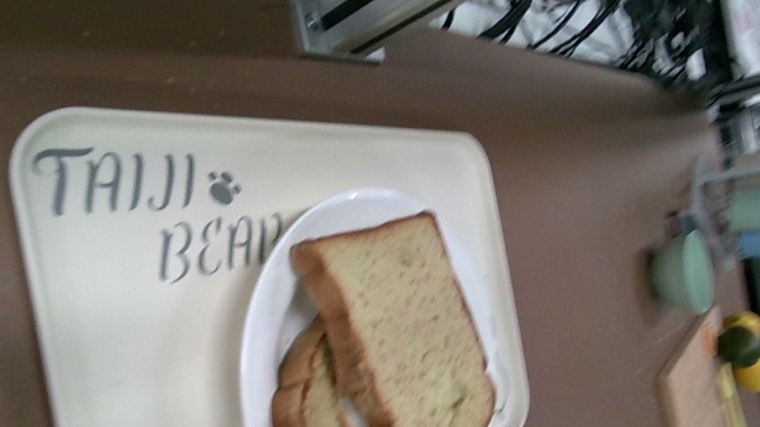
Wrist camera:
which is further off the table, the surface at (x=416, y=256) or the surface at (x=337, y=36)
It's the surface at (x=416, y=256).
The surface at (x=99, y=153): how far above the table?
Its height is 0 millimetres.
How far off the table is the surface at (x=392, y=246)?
Its height is 54 millimetres.
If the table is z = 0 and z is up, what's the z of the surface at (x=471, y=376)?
It's 70 millimetres up.
